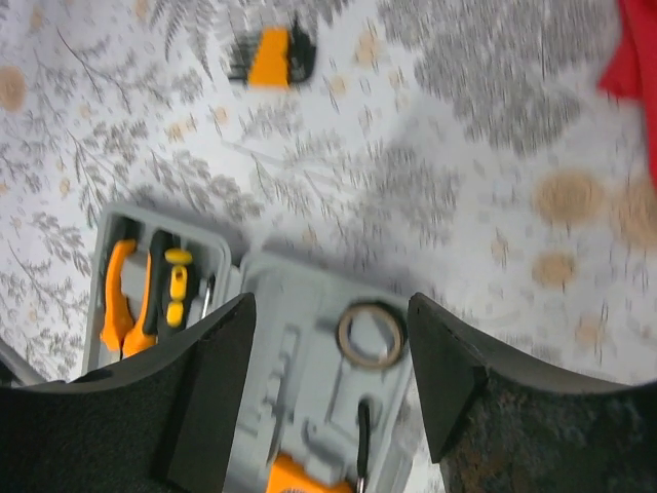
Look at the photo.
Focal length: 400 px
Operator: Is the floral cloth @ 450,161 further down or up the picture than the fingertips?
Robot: Up.
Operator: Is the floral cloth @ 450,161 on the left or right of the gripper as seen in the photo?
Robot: Right.
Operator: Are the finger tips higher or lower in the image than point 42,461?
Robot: Higher.
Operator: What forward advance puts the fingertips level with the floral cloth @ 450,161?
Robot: About 10.5 centimeters.
